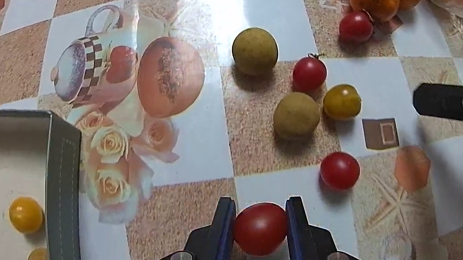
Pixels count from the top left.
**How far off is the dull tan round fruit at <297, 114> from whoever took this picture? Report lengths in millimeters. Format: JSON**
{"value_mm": 142}

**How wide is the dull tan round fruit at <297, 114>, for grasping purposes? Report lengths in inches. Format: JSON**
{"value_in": 1}

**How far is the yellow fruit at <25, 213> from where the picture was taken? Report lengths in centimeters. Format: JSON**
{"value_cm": 11}

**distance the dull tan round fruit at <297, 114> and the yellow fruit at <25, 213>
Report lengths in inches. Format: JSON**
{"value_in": 6}

